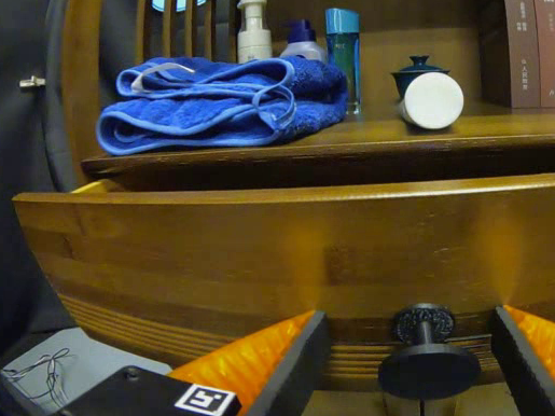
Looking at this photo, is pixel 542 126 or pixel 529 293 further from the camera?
pixel 542 126

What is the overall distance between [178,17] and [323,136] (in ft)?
0.980

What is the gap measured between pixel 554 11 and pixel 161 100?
1.293 ft

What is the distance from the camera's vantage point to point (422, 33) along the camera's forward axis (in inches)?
16.59

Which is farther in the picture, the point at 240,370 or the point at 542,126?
the point at 542,126

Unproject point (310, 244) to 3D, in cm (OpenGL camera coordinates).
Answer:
(1.3, -1.6, -13.9)

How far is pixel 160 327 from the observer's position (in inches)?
7.64

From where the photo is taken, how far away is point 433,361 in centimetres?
10.4

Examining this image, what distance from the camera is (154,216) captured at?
163 millimetres

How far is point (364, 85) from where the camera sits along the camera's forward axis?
19.02 inches

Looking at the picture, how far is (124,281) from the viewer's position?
19.1cm

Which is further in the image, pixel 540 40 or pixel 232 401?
pixel 540 40

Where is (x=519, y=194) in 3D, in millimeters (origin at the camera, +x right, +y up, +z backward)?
(86, 4, -105)

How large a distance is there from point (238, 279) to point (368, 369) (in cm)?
7.8

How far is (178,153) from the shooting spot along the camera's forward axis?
0.770 feet

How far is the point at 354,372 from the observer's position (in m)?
0.156

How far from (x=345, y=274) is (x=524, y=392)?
8.6cm

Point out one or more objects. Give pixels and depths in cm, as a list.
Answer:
- worktop (400,141): 17.8 cm
- white cylinder (431,100): 18.4 cm
- drawer knob (428,362): 10.5 cm
- folded blue towel (217,105): 22.4 cm
